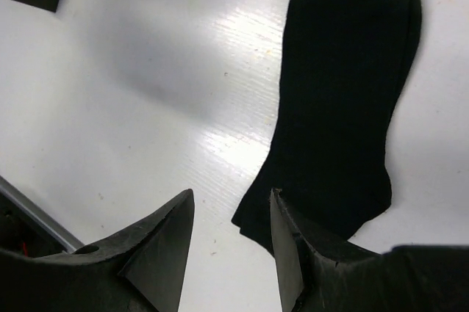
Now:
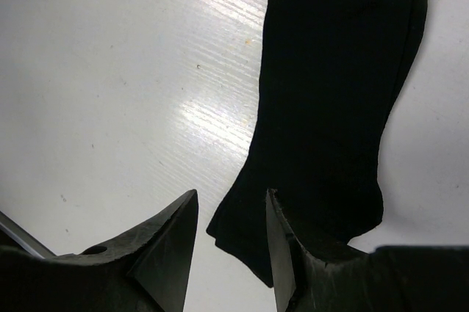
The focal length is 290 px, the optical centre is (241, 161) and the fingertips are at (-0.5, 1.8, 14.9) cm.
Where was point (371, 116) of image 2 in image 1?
[378, 111]
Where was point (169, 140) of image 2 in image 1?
[198, 139]
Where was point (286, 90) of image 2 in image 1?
[303, 91]
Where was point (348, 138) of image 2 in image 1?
[358, 131]
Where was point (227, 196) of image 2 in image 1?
[251, 188]
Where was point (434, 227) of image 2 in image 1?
[439, 210]
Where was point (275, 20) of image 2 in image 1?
[292, 32]
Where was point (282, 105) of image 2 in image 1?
[300, 104]
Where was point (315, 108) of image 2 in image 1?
[329, 106]
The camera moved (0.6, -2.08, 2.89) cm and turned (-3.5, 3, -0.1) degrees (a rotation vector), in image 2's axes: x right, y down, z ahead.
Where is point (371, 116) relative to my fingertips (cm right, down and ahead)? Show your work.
Match in image 1: (378, 111)
Lens distortion: small
With the camera's turn undone = (378, 111) rotated by (3.5, -3, 0.1) degrees = (362, 94)
Disparity in y = 94 - 116 = -22 px
Pixels from centre = 94 - 161 = -67 px
Depth = (focal length · move down - pixels from centre · move ahead) / disparity = (290 · (-2.08) - (-67) · 2.89) / (-22) = (-603.2 - (-193.63)) / (-22) = -409.57 / (-22) = 18.6 cm
Right of the camera = (x - centre x) · depth / focal length = (371 - 241) · 18.6 / 290 = 8.3 cm
Down from the camera = (y - centre y) · depth / focal length = (116 - 161) · 18.6 / 290 = -2.9 cm
Offset = (right, down, depth) - fingertips = (8.3, -2.9, 18.6) - (-0.5, 1.8, 14.9) = (8.8, -4.7, 3.7) cm
Would the fingertips close on that exact spot? no
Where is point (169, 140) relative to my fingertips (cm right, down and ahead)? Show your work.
Match in image 1: (198, 139)
Lens distortion: small
With the camera's turn undone = (198, 139) rotated by (3.5, -3, 0.1) degrees = (182, 121)
Disparity in y = 121 - 140 = -19 px
Pixels from centre = 121 - 161 = -40 px
Depth = (focal length · move down - pixels from centre · move ahead) / disparity = (290 · (-2.08) - (-40) · 2.89) / (-19) = (-603.2 - (-115.6)) / (-19) = -487.6 / (-19) = 25.7 cm
Right of the camera = (x - centre x) · depth / focal length = (169 - 241) · 25.7 / 290 = -6.4 cm
Down from the camera = (y - centre y) · depth / focal length = (140 - 161) · 25.7 / 290 = -1.9 cm
Offset = (right, down, depth) - fingertips = (-6.4, -1.9, 25.7) - (-0.5, 1.8, 14.9) = (-5.9, -3.7, 10.8) cm
Would the fingertips close on that exact spot? no
